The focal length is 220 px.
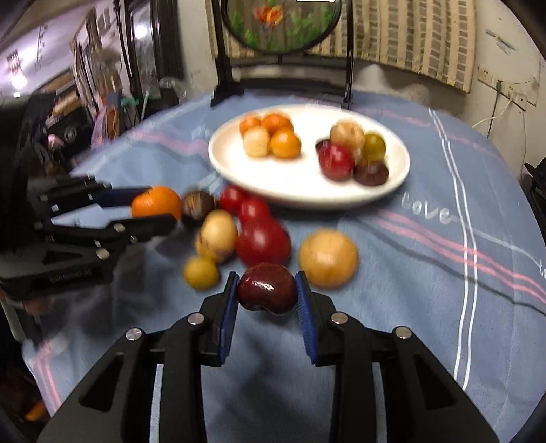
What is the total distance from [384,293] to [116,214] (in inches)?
12.10

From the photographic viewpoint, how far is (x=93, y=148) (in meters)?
1.479

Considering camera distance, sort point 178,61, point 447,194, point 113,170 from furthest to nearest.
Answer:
point 178,61 > point 113,170 > point 447,194

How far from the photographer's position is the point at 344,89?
1.334 feet

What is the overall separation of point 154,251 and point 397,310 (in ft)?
0.719

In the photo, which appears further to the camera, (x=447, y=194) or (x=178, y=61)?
(x=178, y=61)

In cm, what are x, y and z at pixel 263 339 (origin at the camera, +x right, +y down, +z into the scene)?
(-0.6, 7.9, 12.9)

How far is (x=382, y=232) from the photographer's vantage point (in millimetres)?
182

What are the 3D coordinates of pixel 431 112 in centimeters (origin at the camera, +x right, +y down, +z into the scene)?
(41.6, -28.5, 39.4)

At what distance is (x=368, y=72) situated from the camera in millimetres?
791

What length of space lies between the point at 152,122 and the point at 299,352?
56.1cm

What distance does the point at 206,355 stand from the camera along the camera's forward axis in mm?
61

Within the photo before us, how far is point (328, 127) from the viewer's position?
31.9 centimetres

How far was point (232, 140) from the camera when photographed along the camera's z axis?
0.955ft

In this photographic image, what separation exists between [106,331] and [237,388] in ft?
0.402

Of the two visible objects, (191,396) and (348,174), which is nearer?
(191,396)

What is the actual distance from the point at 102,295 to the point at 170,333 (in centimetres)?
15.6

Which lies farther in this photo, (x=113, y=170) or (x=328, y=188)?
(x=113, y=170)

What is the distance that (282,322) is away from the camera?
0.449 ft

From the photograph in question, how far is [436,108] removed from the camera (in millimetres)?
707

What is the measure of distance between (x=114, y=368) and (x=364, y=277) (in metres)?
0.166

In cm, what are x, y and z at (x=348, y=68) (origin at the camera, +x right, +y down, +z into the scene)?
(16.6, -33.6, 36.5)

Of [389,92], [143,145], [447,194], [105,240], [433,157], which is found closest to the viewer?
[105,240]
